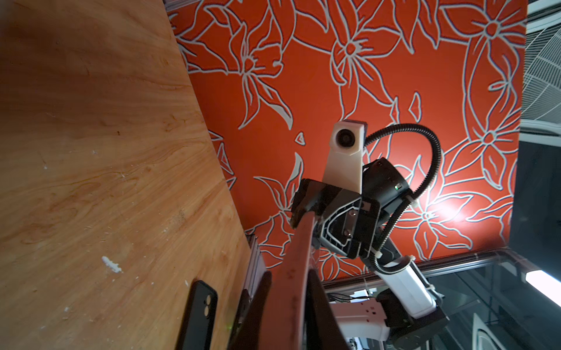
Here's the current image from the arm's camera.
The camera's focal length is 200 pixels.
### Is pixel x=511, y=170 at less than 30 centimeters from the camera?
no

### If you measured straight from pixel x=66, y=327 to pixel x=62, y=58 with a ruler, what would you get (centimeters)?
The distance from pixel x=66, y=327 to pixel x=62, y=58 is 26.3 centimeters.

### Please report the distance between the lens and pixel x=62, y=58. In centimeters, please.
Pixel x=62, y=58 is at a depth of 22.6 centimeters.

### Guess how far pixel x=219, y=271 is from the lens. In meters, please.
Pixel x=219, y=271 is at a depth of 0.449 meters.

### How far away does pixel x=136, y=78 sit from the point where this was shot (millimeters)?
Measured from the camera, pixel x=136, y=78 is 331 millimeters away.

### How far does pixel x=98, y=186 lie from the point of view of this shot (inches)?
Measured from the camera, pixel x=98, y=186 is 9.1 inches away.

